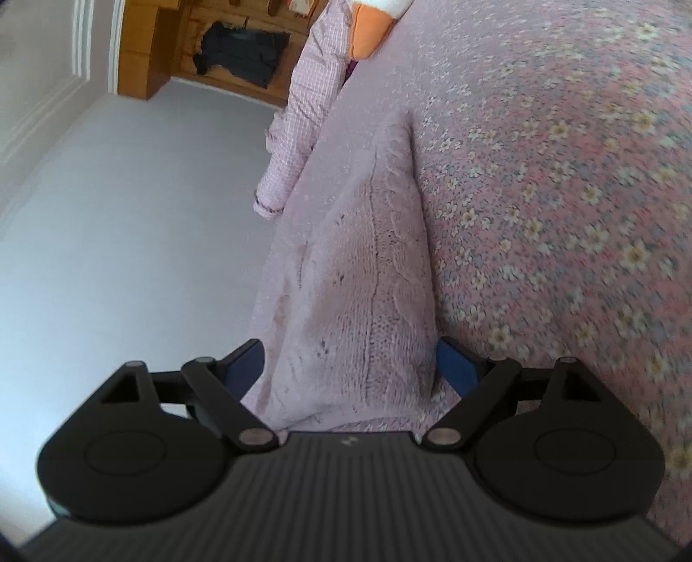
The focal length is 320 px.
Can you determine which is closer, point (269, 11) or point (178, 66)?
point (269, 11)

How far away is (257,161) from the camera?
275.4 cm

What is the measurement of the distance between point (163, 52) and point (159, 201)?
5.961 ft

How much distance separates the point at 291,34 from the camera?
2483mm

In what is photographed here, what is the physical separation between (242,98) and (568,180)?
3791mm

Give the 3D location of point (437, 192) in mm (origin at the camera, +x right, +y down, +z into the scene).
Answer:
(52, -47, 186)

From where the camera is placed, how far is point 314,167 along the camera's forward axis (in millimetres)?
667

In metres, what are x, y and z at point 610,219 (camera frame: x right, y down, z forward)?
(0.086, -0.017, 0.080)

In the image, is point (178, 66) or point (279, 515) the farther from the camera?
point (178, 66)

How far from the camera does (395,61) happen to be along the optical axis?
1.168 feet

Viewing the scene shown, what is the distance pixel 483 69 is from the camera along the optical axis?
167mm

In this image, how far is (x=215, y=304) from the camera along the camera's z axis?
79.46 inches

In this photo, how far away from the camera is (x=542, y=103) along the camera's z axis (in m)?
0.12

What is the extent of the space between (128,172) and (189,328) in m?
1.45

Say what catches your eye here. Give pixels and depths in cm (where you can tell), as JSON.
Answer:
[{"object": "bedspread", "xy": [562, 182], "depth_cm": 10.2}, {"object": "knitted garment", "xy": [372, 277]}]

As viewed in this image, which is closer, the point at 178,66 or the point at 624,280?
the point at 624,280

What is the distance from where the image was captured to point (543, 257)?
107 mm

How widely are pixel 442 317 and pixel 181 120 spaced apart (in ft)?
10.94
